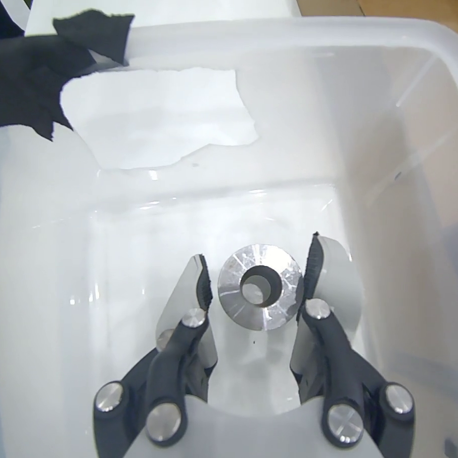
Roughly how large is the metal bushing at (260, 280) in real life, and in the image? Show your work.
Actual span: about 3.6 cm
Edge pixels: (260, 244), (260, 330)
Apparent span = 330 - 244 = 86 px
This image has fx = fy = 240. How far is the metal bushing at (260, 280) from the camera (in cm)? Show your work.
Distance = focal length * actual span / apparent span = 240 * 3.6 / 86 = 10.0 cm
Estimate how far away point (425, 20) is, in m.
0.075
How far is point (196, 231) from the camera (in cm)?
15.8
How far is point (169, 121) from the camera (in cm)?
9.9
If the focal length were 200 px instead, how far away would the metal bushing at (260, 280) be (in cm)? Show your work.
Distance = focal length * actual span / apparent span = 200 * 3.6 / 86 = 8.4 cm
